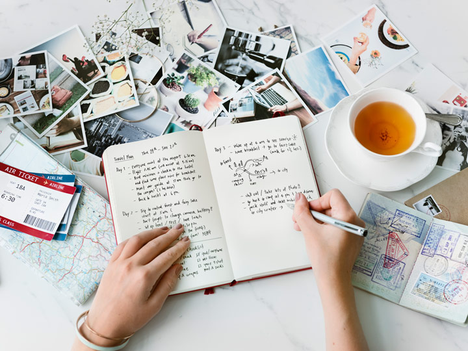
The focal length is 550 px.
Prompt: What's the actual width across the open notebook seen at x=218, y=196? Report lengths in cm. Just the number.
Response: 26.7

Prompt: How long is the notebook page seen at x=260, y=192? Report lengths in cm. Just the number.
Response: 19.5

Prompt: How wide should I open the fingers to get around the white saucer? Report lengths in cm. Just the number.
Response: 13.7

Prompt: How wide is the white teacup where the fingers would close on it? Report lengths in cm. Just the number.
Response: 8.8

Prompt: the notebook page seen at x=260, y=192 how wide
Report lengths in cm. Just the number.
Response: 12.9

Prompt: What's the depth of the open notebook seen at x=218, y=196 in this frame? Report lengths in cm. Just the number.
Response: 69.8

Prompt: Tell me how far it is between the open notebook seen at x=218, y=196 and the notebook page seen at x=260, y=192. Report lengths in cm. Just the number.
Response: 5.5

